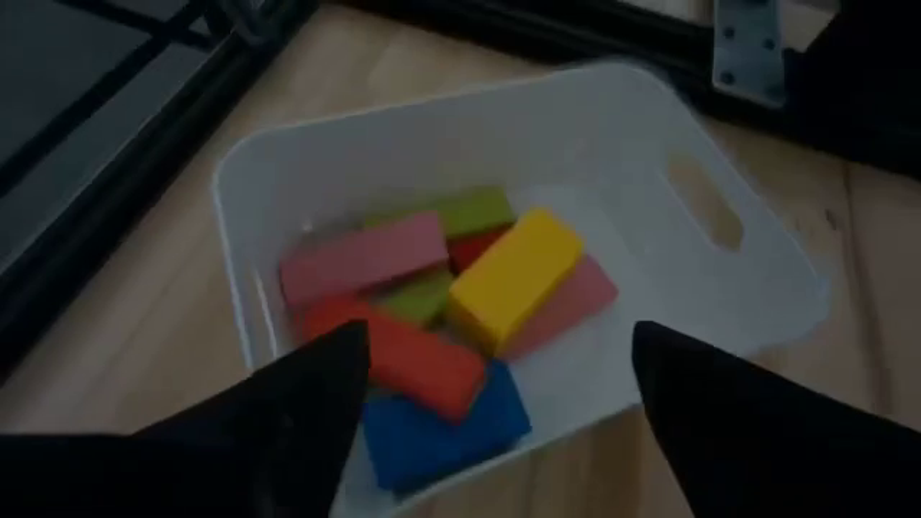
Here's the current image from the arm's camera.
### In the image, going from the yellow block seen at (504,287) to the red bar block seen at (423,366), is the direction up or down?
down

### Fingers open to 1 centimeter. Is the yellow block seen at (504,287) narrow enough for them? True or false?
false

